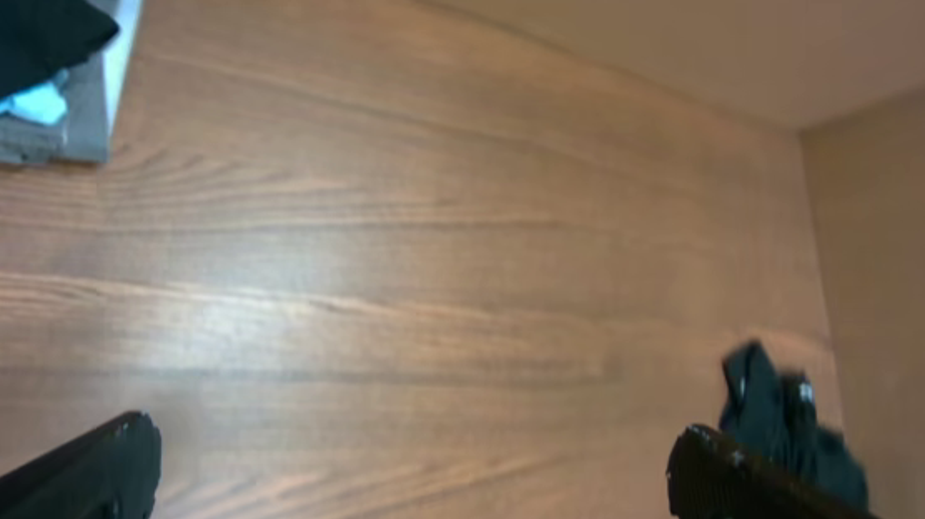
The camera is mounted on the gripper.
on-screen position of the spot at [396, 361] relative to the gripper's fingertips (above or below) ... Above
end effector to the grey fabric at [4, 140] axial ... 30.3 cm
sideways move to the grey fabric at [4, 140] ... Left: 29.4 cm
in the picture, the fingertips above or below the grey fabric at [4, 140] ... Below
